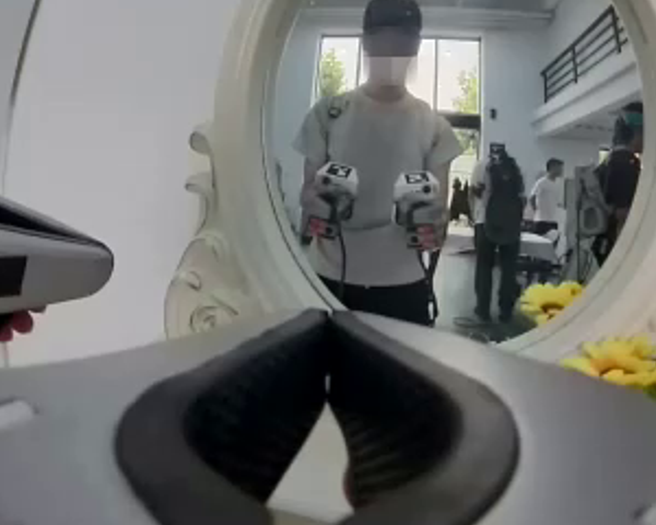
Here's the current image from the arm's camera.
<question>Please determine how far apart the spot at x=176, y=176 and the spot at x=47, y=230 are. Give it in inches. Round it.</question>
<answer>Straight line: 14 in.</answer>
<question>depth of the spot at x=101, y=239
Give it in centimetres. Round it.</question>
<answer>The spot at x=101, y=239 sits about 58 cm away.</answer>
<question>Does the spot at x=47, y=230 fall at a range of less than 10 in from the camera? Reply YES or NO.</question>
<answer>YES.</answer>
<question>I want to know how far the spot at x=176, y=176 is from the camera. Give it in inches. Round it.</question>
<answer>That's 19 in.</answer>
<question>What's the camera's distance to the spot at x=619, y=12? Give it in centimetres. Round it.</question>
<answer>It's 22 cm away.</answer>
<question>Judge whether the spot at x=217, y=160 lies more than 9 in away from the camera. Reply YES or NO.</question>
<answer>YES.</answer>
